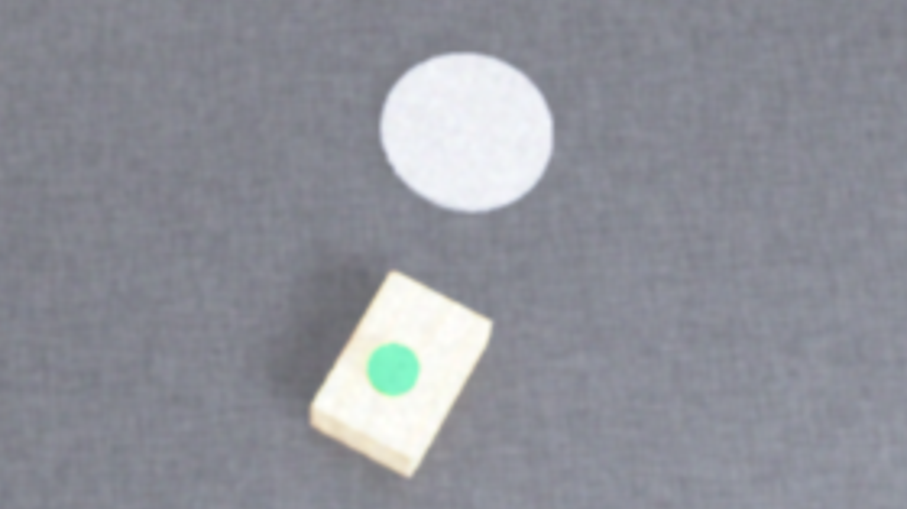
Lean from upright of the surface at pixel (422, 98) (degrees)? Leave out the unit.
90
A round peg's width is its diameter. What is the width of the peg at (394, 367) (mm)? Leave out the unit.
27
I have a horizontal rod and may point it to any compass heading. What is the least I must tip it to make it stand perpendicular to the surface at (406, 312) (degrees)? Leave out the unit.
90
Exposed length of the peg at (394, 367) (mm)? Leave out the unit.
7
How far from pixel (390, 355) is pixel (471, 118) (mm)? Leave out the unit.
152
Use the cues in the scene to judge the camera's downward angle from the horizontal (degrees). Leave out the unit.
65
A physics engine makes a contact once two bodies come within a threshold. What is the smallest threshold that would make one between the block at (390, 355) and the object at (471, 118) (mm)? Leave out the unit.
56
